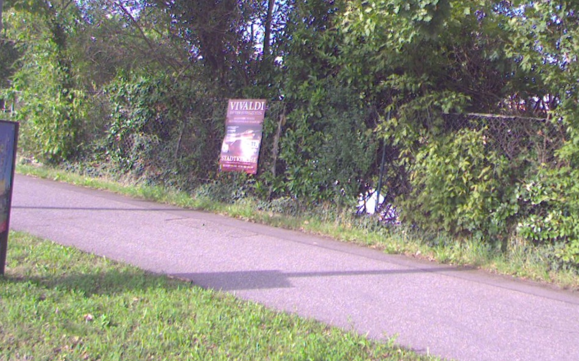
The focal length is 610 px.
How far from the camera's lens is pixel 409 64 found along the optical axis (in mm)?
8178

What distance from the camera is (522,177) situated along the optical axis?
7278 mm

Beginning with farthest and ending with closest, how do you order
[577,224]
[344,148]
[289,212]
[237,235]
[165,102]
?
[165,102], [289,212], [344,148], [237,235], [577,224]

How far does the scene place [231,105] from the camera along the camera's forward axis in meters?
10.4

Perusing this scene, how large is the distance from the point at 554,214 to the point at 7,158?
18.8 feet

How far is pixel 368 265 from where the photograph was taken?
271 inches

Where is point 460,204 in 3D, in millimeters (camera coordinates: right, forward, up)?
(2182, 7570, -296)

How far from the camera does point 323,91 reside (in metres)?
9.31

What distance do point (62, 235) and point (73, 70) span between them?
270 inches

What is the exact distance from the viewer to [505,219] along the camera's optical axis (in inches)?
287

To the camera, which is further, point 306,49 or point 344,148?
point 306,49

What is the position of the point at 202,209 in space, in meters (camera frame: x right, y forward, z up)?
(-1.38, 10.06, -0.45)

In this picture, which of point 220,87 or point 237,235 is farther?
point 220,87

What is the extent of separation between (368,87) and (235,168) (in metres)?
2.75

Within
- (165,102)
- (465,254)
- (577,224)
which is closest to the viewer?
(577,224)

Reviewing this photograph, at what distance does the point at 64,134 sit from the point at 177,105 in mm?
2955

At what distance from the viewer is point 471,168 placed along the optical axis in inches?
292

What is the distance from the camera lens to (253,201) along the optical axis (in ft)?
32.7

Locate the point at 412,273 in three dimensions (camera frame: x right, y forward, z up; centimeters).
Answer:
(135, 658, -99)

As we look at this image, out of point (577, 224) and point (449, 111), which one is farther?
point (449, 111)

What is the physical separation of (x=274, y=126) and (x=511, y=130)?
12.2ft

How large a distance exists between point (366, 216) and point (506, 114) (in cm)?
255

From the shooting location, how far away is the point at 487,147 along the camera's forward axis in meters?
7.60
